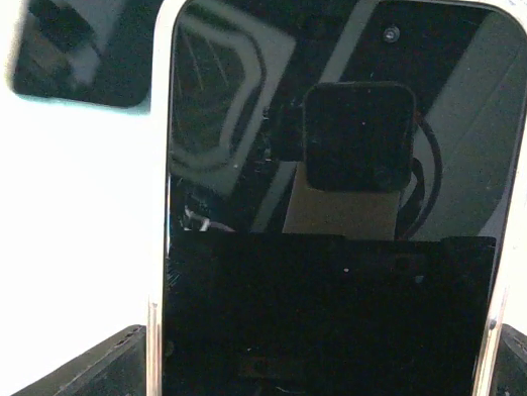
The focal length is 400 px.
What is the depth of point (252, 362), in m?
0.082
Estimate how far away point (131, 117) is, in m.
0.179
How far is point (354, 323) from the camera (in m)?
0.080
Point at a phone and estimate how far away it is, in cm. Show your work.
Pixel: (344, 122)
Opposite edges: (166, 212), (505, 217)
Size in the image = sqrt((505 - 166)^2 + (217 - 212)^2) = 339 px
Real size ≈ 6.7 cm
Depth = focal length * real size / size in the image = 400 * 6.7 / 339 = 7.9 cm
